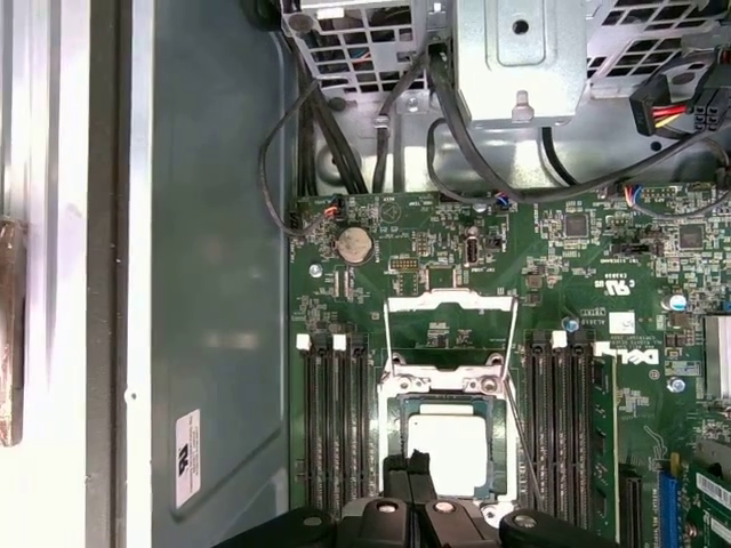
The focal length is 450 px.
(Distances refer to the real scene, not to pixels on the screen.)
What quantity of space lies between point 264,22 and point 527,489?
0.28m

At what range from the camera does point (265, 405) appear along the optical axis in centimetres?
23.4

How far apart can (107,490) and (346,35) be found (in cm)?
20.2

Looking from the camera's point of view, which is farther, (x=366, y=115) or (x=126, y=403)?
(x=366, y=115)

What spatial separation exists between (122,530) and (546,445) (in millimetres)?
206

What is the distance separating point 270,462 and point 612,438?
0.17 meters

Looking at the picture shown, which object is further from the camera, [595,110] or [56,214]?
[56,214]

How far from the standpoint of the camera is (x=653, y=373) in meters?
0.24

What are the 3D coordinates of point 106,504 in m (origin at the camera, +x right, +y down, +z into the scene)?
(-0.068, 0.059, 0.118)

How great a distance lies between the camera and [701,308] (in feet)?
0.78

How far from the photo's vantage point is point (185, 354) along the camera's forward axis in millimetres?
158

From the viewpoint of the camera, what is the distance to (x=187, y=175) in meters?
0.16

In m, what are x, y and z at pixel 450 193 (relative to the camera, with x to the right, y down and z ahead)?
(0.048, -0.048, 0.250)

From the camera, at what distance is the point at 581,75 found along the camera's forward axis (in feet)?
0.56

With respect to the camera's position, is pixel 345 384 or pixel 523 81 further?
pixel 345 384

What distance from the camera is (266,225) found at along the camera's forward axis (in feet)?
0.79

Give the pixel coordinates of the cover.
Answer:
(451, 299)

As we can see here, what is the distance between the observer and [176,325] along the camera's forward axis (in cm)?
15.2
